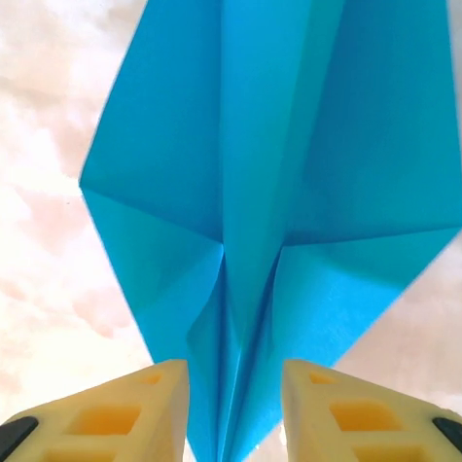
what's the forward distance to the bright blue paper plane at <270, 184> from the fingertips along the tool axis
About 1.8 cm
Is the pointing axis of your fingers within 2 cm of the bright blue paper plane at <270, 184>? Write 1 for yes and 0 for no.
0
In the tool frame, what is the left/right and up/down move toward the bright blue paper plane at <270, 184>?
Right: 0.8 cm, up: 4.3 cm
